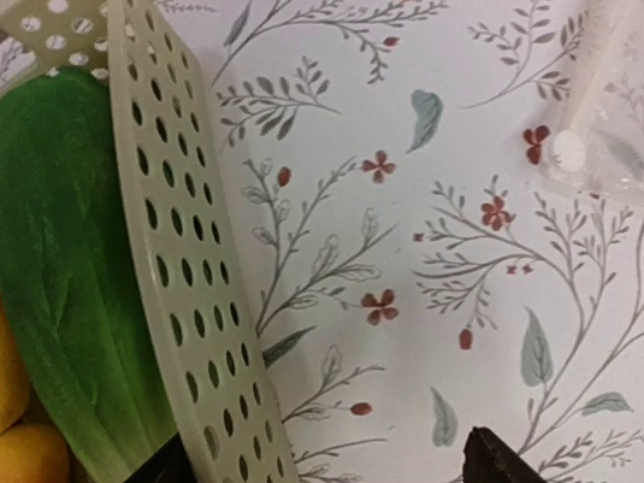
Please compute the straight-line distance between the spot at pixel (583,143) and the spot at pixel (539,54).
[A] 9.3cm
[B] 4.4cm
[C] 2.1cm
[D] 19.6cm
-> B
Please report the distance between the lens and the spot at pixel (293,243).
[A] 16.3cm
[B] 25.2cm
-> A
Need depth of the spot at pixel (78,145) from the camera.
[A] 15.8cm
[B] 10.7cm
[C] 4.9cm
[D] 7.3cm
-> B
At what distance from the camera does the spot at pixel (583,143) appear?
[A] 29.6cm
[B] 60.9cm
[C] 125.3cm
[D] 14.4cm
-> D
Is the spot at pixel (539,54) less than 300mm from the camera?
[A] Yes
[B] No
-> A
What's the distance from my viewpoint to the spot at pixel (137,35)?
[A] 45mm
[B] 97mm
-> B
